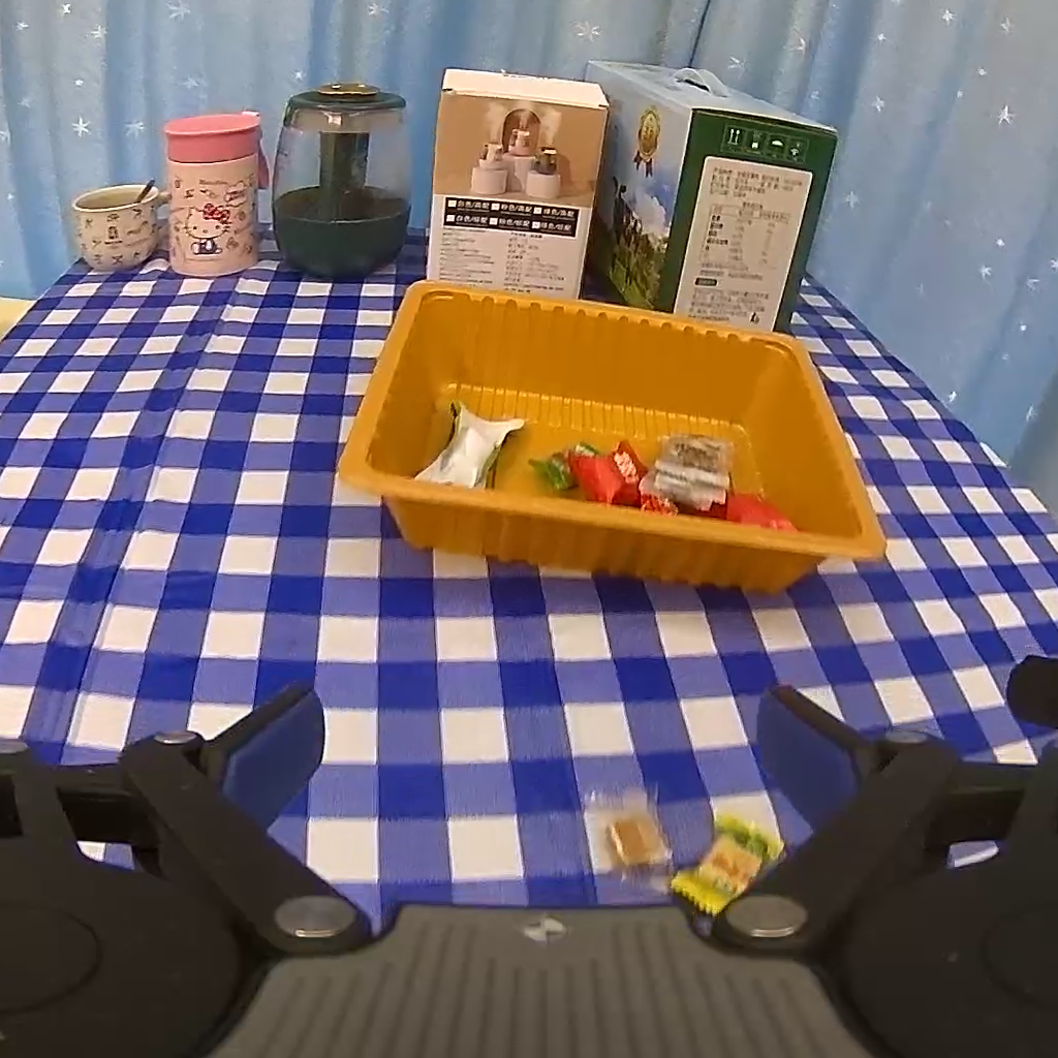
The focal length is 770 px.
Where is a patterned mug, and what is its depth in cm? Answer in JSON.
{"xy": [117, 227], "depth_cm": 59.4}
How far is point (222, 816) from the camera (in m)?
0.07
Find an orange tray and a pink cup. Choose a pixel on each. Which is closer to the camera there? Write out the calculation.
Orange tray: pixel (623, 552), depth ≈ 39.0 cm
Pink cup: pixel (212, 196), depth ≈ 59.4 cm
Comparison: 39.0 < 59.4
Closer: orange tray
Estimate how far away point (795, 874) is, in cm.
6.5
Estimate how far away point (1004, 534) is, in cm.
48.9
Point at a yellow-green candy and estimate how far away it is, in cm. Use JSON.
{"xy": [726, 863], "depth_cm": 27.7}
